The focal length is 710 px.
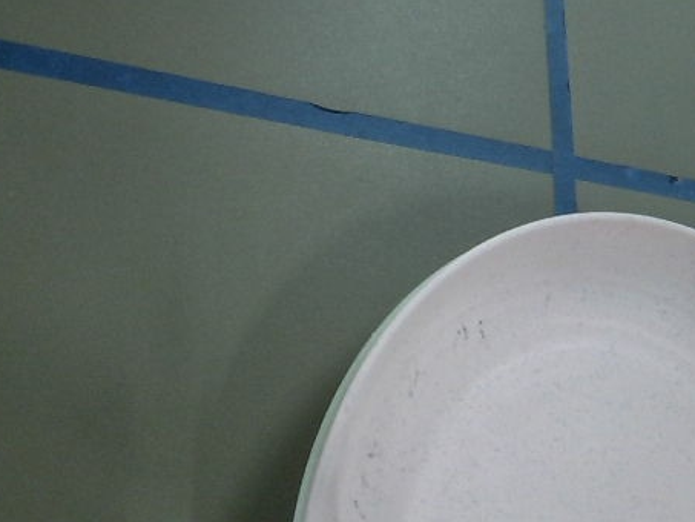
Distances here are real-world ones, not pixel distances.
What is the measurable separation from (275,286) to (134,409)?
5.6cm

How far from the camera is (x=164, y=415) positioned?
20.5cm

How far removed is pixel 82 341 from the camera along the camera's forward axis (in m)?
0.203

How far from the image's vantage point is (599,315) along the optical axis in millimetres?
241

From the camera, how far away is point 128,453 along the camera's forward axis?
0.653 ft

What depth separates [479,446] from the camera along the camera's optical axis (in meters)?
0.217

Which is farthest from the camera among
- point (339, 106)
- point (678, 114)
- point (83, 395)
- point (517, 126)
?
point (678, 114)

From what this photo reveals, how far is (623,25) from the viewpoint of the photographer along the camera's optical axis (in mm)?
304

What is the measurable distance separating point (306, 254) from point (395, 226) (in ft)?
0.111

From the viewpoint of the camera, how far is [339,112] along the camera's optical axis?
250 millimetres

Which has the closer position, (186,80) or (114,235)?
(114,235)

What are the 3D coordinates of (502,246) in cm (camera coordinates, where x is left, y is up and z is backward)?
(-4.6, 0.4, -21.5)

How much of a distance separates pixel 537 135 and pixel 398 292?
3.48 inches

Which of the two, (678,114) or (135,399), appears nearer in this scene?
(135,399)

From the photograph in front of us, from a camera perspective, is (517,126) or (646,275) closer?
(646,275)

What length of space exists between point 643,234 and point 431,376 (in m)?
0.087

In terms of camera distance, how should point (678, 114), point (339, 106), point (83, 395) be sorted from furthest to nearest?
point (678, 114) → point (339, 106) → point (83, 395)

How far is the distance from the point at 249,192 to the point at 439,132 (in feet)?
0.247

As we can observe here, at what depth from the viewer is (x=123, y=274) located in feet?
0.693

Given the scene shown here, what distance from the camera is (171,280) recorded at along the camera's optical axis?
215 millimetres

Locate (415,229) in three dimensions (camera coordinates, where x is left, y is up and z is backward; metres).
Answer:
(-0.023, 0.011, -0.247)

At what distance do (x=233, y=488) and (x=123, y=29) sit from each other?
15.1cm

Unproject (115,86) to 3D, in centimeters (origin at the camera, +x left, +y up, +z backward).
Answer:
(7.4, 5.6, -22.7)
